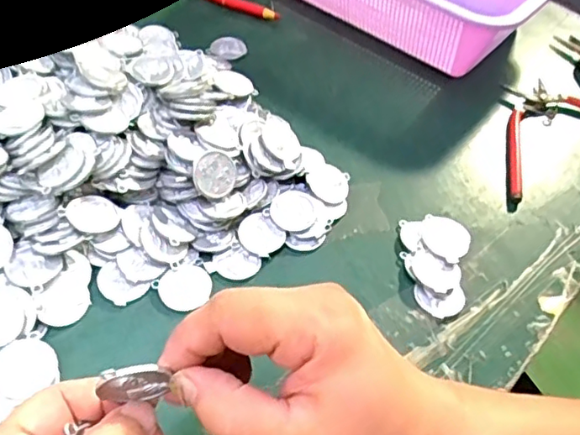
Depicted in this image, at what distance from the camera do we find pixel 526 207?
0.41 meters

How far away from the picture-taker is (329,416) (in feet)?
0.69

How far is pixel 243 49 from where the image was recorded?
49.5 cm

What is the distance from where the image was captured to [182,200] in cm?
36.4

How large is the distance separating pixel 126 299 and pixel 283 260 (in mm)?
95

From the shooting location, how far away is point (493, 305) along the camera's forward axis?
35.6 centimetres

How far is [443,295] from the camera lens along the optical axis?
13.79 inches

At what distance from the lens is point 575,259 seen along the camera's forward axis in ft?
1.27

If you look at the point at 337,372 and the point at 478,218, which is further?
the point at 478,218

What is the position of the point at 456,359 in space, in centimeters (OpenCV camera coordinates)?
(9.5, 8.1, 33.1)

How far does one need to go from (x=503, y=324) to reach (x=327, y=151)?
168 mm

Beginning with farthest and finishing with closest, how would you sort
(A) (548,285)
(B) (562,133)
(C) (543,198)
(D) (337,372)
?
(B) (562,133)
(C) (543,198)
(A) (548,285)
(D) (337,372)

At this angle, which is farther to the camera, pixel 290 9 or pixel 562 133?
pixel 290 9

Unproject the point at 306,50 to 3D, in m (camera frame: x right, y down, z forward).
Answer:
(0.014, -0.145, 0.507)

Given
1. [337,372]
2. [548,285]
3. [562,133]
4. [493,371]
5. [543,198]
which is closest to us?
[337,372]

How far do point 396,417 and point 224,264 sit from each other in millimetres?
168

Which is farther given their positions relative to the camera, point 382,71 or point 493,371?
point 382,71

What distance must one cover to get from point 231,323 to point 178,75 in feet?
0.81

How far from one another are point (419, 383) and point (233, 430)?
2.89 inches

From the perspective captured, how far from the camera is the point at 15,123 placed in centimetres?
35.1

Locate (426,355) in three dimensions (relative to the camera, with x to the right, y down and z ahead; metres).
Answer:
(0.078, 0.079, 0.332)

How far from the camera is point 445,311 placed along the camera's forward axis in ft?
1.14

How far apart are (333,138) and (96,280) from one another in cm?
19.7
